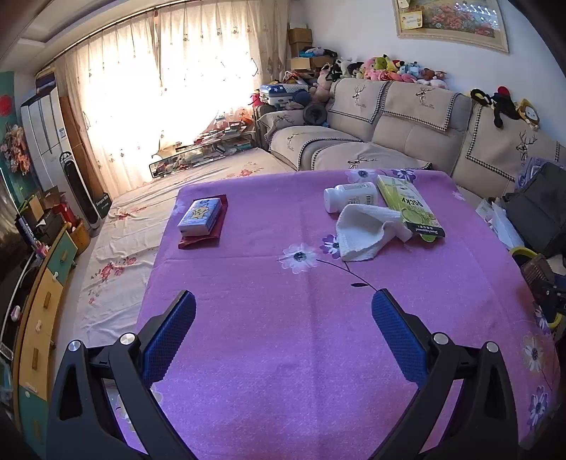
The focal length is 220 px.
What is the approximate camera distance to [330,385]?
15.6cm

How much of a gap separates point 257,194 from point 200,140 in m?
2.305

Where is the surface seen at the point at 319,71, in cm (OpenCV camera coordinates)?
(42.8, -177.8, 188.5)

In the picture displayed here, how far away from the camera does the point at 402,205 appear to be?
305mm

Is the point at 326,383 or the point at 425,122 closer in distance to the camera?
the point at 326,383

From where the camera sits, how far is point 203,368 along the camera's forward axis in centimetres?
17.5

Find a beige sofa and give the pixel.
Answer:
(406, 141)

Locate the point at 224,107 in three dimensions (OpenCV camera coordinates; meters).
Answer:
(-0.700, -1.570, 2.326)

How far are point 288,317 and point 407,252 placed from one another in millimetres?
186

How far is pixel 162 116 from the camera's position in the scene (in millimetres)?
2012

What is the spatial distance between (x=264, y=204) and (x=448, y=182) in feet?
1.407

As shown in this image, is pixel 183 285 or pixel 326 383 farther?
pixel 183 285

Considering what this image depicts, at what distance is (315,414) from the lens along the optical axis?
0.445 feet

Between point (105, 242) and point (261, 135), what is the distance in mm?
1850

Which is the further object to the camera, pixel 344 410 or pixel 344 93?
pixel 344 93

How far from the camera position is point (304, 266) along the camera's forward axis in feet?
0.886

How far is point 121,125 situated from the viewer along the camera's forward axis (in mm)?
1795

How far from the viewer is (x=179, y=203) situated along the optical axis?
0.404 meters
